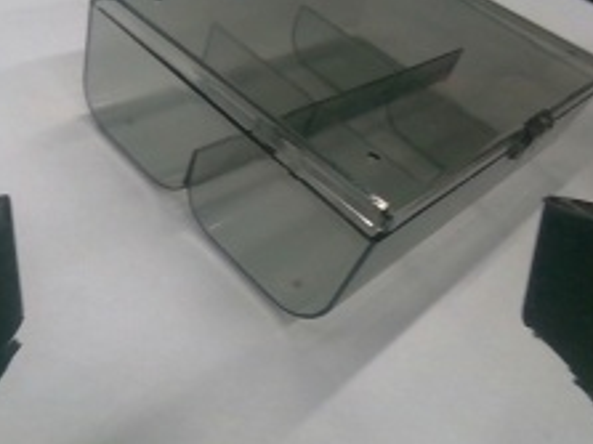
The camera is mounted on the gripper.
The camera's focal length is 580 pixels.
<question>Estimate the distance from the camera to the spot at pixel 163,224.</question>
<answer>It's roughly 18.6 centimetres from the lens.</answer>
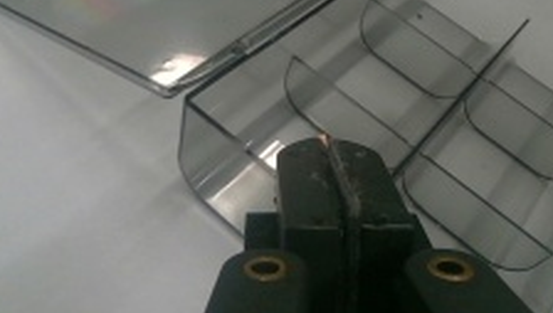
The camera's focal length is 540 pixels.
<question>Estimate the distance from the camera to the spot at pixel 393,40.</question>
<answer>It's roughly 27.0 centimetres from the lens.</answer>
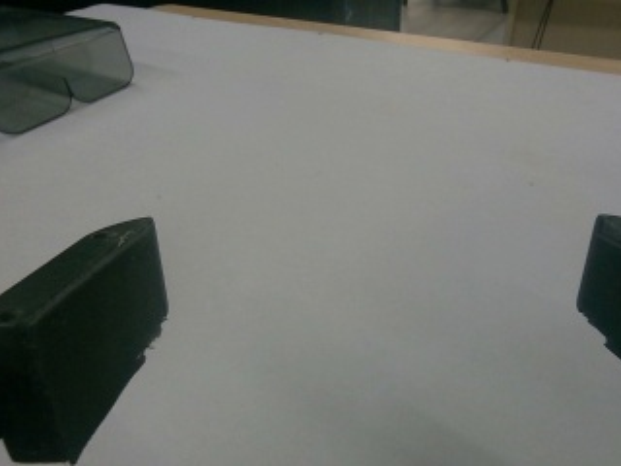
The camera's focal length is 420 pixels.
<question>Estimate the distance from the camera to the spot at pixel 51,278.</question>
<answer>It's roughly 6.6 centimetres from the lens.</answer>
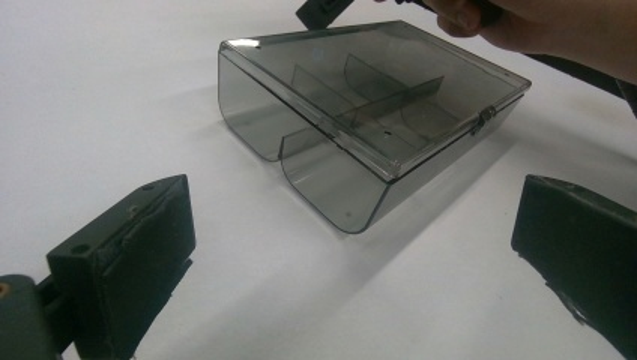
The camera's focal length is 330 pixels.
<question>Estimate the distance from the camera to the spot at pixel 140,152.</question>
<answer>It's roughly 17.3 centimetres from the lens.</answer>
